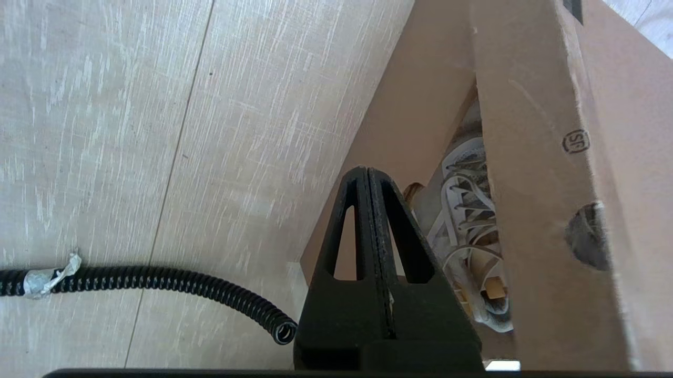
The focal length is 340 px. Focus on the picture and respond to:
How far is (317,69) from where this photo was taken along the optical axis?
30.5cm

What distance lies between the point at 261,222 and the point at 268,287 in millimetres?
93

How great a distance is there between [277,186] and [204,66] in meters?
0.129

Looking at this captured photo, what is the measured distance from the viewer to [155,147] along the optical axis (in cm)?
28.8

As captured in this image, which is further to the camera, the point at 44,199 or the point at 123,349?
the point at 123,349

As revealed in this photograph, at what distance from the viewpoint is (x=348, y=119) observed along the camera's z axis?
1.110ft

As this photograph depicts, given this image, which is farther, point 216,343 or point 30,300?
point 216,343

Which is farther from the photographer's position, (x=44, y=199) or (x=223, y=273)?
(x=223, y=273)

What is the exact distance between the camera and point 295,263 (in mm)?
403

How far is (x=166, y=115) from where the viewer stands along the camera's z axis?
280 millimetres

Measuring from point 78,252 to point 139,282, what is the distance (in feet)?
0.193

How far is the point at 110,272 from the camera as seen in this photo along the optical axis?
0.321 m

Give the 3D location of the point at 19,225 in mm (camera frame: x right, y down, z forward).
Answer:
(-262, 26, 279)

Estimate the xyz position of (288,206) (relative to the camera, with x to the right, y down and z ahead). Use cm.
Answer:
(-5.0, 1.3, 36.2)

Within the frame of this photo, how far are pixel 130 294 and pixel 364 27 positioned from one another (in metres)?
0.346

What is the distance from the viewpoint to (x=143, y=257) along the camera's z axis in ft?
1.081

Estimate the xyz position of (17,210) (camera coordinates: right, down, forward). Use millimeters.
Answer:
(-259, 13, 274)

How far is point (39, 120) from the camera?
0.251m

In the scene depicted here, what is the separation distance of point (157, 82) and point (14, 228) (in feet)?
0.561

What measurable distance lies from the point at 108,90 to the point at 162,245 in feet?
0.492

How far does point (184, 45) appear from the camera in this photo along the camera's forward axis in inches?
10.31
